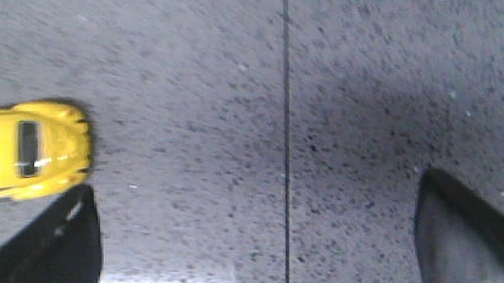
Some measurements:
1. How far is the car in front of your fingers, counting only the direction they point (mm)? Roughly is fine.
I'd say 146 millimeters.
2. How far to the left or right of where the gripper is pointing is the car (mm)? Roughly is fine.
About 109 millimeters left.
